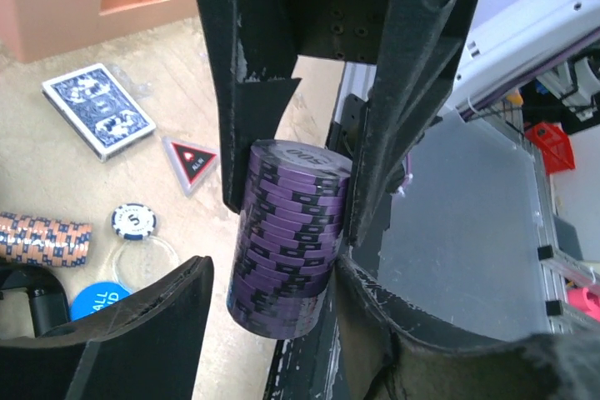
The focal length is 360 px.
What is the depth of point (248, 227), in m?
0.13
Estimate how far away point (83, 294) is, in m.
0.30
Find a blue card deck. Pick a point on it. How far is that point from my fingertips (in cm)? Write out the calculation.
Where the fingertips would meet: pixel (271, 264), depth ≈ 14.8 cm
Blue card deck: pixel (85, 93), depth ≈ 35.6 cm
Ahead = object depth - fingertip depth = 35.6 - 14.8 = 20.8 cm
Right of the fingertips ≈ -19.8 cm
Down from the fingertips ≈ -13.5 cm
Straight-line distance = √(ahead² + right² + down²) = √(20.8² + (-19.8)² + (-13.5)²) = 31.7 cm
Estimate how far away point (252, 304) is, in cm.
13.1
